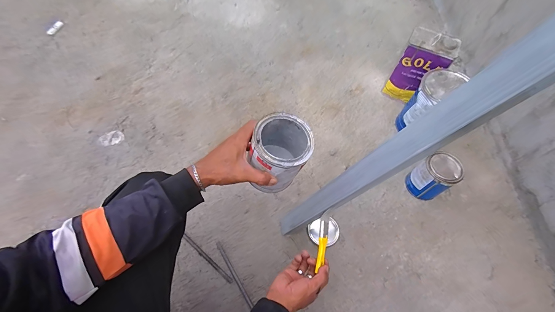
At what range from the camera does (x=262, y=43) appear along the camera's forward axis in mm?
1121

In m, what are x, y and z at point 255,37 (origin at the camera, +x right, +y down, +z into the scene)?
(-0.095, -0.524, 1.142)

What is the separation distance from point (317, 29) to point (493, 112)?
105.6cm

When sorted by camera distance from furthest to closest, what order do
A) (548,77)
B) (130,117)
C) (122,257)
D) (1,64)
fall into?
(1,64) > (130,117) > (122,257) > (548,77)

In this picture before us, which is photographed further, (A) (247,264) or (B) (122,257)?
(A) (247,264)

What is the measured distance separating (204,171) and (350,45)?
1007 mm

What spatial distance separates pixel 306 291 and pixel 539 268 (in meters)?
0.73

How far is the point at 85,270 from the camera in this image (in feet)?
1.11

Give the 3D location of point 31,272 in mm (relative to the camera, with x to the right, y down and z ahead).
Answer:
(-286, 136, 300)

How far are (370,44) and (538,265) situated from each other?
97.7 centimetres

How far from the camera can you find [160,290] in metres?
0.45

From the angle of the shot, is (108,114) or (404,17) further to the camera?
(404,17)

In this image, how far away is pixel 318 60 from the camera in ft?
3.60

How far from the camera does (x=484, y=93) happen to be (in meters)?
0.30

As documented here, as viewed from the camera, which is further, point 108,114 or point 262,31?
point 262,31

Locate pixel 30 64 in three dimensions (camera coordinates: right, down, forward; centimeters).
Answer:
(-105.0, -38.9, 109.6)

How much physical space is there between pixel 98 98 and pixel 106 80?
0.283ft

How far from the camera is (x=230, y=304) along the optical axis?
2.177 feet

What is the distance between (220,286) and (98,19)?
1296 millimetres

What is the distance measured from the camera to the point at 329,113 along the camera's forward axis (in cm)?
97.4

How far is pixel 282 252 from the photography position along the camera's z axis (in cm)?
72.8

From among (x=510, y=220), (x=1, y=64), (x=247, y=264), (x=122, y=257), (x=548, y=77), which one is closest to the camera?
(x=548, y=77)

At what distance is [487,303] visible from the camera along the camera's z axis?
2.225 ft
